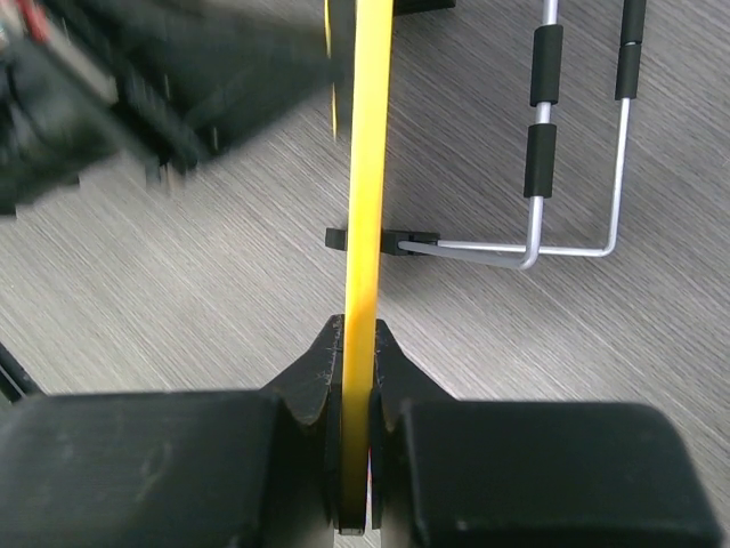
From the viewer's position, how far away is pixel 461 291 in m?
0.292

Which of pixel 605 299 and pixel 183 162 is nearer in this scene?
pixel 183 162

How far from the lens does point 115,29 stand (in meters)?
0.178

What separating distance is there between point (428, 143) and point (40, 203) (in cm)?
34.9

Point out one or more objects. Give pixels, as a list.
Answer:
- wire stand (573, 251)

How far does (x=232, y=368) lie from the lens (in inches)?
13.91

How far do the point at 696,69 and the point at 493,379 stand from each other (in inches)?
8.30

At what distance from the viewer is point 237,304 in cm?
34.5

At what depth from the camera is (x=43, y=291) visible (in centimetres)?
40.7

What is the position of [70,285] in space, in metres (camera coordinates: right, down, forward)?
(-0.266, 0.011, 0.396)

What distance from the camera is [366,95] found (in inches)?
3.03

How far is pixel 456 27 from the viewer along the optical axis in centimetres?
27.5

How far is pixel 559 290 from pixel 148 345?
1.063 ft

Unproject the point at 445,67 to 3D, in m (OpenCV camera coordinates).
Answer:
(0.050, -0.129, 0.280)

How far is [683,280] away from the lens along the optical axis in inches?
9.96

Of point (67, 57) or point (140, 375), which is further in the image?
point (140, 375)

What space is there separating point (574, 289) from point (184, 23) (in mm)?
247

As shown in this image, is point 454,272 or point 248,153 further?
point 248,153
